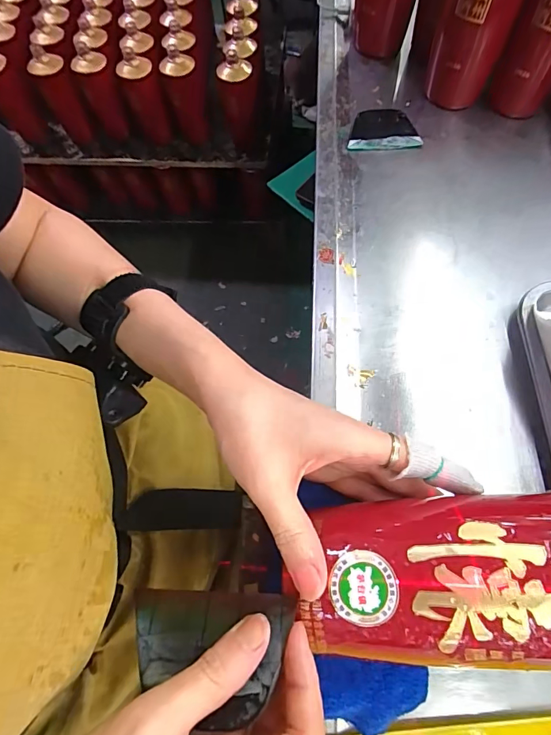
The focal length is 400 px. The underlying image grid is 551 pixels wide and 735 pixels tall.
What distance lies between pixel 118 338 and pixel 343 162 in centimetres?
35.4

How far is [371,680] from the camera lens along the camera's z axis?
0.230m

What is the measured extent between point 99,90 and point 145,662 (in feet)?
3.645

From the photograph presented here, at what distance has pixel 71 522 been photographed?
0.584 feet

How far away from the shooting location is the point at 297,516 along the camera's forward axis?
0.683 ft

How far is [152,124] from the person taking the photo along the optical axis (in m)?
0.975

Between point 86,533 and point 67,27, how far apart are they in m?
1.198

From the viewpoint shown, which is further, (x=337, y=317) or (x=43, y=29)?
(x=43, y=29)

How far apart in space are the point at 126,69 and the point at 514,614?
1.103m

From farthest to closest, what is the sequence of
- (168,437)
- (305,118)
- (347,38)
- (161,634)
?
(305,118)
(347,38)
(168,437)
(161,634)

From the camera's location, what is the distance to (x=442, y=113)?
1.715ft

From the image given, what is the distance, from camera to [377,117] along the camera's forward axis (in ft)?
1.617

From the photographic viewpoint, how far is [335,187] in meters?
0.457

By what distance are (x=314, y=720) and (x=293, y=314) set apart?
1100 millimetres

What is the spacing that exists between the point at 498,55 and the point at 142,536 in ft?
2.221

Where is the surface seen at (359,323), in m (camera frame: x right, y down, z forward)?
(0.085, -0.043, 0.390)

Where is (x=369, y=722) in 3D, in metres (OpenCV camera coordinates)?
(0.056, 0.206, 0.234)

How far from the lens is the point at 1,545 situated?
0.141m

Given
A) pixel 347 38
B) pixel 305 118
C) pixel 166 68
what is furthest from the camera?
pixel 305 118

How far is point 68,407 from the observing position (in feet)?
0.641

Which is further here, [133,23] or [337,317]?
[133,23]

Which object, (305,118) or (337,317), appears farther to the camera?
(305,118)

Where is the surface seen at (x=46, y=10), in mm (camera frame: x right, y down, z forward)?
(-525, -831, 969)
